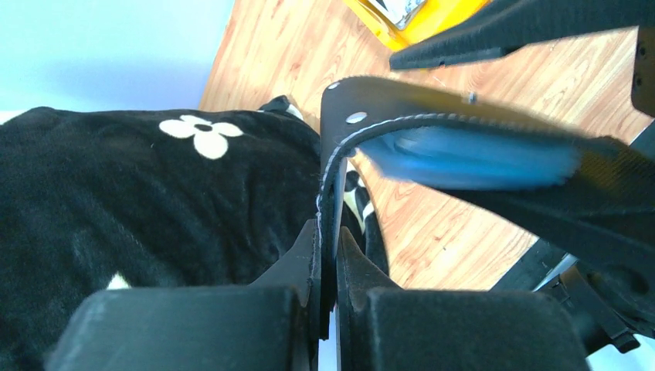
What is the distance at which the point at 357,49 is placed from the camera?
513mm

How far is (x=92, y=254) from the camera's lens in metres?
0.27

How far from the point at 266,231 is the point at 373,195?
7.00 inches

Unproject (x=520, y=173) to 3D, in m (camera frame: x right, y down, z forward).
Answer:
(0.056, -0.005, 0.099)

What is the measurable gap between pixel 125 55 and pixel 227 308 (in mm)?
746

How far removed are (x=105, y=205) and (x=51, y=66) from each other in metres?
0.45

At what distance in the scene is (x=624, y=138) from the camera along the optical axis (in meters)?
0.33

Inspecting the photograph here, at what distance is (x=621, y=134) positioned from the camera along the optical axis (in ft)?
1.08

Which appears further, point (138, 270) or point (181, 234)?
point (181, 234)

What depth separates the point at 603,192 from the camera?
9.3 centimetres

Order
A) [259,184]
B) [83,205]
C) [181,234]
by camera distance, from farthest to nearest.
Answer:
[259,184], [181,234], [83,205]

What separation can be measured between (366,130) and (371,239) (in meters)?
0.42

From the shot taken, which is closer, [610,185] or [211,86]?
[610,185]

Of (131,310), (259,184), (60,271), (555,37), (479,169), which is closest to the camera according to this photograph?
(131,310)

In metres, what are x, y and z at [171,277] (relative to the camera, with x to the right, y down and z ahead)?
(-0.151, 0.082, 0.310)

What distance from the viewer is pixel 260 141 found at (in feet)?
1.48

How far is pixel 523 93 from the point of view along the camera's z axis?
37.9 centimetres

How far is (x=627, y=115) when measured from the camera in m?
0.33

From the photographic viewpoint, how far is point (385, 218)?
497mm

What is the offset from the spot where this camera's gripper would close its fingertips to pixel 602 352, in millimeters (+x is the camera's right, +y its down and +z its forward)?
(183, 92, 74)

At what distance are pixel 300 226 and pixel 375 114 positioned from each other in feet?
1.15

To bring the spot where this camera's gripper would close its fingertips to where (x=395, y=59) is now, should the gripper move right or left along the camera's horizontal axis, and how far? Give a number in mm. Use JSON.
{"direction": "right", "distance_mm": 22}

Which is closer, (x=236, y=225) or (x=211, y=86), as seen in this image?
(x=236, y=225)

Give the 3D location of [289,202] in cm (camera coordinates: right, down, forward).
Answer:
(-5.7, 1.7, 43.0)

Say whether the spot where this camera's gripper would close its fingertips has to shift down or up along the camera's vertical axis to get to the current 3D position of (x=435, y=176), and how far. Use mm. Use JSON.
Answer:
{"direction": "up", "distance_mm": 22}

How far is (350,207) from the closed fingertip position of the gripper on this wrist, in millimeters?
354

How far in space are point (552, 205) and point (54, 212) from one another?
1.081 ft
